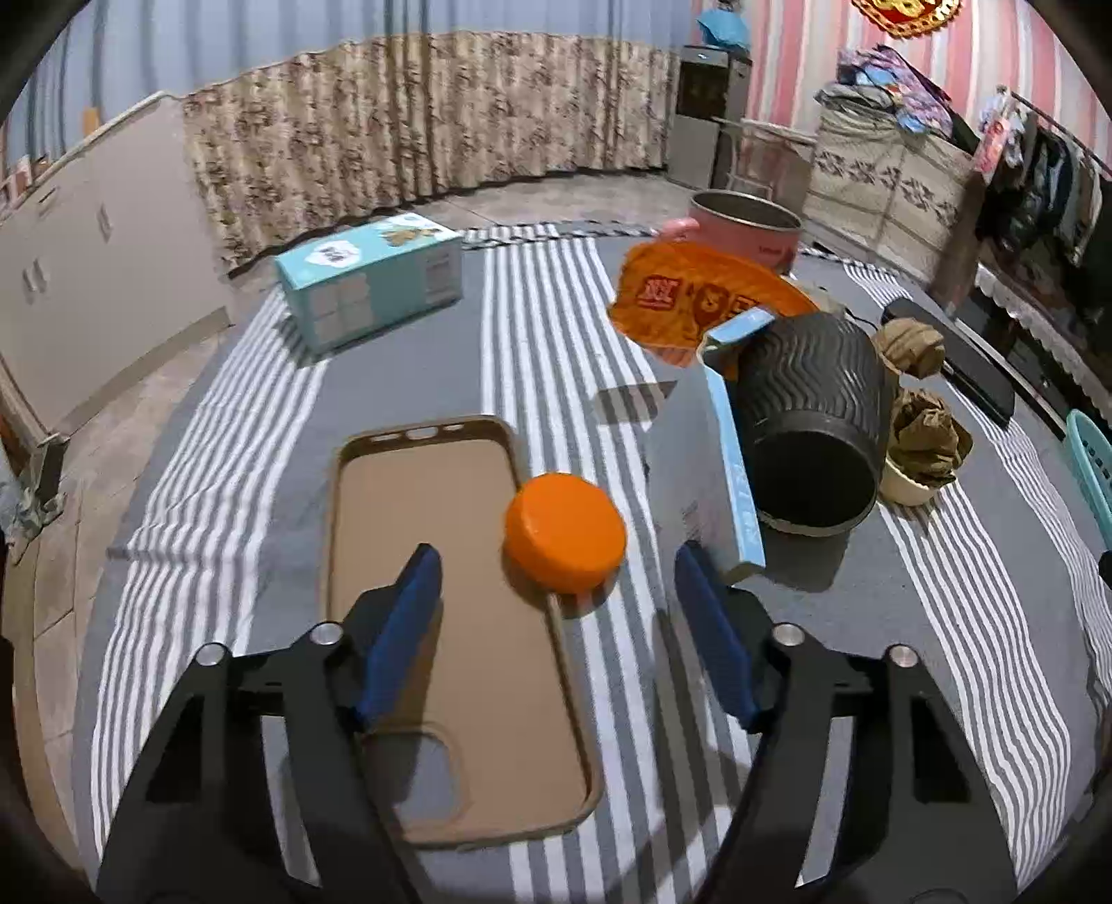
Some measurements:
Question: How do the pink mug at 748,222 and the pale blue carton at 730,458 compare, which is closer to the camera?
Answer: It's the pale blue carton.

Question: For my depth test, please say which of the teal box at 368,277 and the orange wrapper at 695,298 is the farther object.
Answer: It's the teal box.

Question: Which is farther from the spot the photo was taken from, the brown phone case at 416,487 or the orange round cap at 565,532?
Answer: It would be the brown phone case.

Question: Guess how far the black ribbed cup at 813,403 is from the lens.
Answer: Around 0.120 m.

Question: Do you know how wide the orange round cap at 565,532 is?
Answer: I'd put it at 0.039 m.

